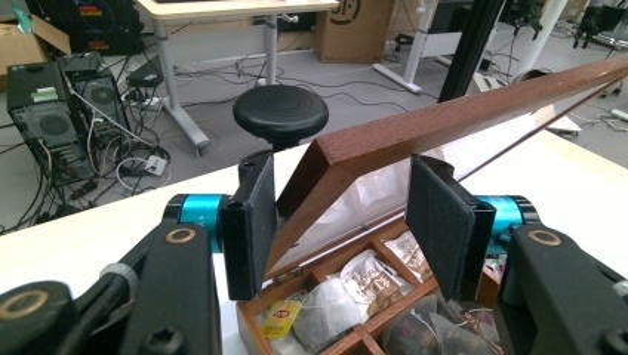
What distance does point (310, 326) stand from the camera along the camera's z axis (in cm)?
22.8

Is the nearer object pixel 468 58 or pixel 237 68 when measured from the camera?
pixel 468 58

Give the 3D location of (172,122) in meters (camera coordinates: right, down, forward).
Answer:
(-0.768, -0.301, 1.739)

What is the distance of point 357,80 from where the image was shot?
2417mm

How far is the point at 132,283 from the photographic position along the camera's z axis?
67 millimetres

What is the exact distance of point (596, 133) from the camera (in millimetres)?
2106

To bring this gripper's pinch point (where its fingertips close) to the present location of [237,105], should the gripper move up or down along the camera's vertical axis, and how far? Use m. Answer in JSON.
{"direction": "up", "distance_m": 0.231}

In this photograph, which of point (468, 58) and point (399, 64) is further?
point (399, 64)

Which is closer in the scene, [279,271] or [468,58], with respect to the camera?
[279,271]

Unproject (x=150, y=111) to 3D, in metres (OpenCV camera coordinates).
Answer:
(-0.912, -0.367, 1.781)

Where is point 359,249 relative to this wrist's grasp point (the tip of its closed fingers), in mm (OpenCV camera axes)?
(30, 61, 171)

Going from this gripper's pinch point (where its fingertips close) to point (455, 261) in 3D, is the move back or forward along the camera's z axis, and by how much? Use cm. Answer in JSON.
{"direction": "back", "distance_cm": 3.4}

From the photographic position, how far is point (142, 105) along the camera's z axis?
1756 millimetres

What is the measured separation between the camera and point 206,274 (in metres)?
0.06

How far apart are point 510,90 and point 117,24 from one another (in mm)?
2732

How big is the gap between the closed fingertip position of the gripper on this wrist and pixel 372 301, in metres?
0.17

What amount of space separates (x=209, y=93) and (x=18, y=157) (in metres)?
1.00

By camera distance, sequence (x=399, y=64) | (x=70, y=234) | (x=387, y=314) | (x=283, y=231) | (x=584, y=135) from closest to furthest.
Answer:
(x=283, y=231)
(x=387, y=314)
(x=70, y=234)
(x=584, y=135)
(x=399, y=64)

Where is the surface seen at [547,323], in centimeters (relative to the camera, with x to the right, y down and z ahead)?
(4.0, 2.5, 5.5)

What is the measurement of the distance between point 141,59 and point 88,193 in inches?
55.97

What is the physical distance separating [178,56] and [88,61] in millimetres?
397

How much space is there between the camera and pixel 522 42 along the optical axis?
327.1cm

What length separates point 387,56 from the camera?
2.90 meters

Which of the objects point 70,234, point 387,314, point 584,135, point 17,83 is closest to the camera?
point 387,314

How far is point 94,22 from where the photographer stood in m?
2.15

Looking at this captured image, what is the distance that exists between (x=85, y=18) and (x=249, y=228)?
8.999 feet

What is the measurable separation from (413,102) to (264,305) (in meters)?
2.19
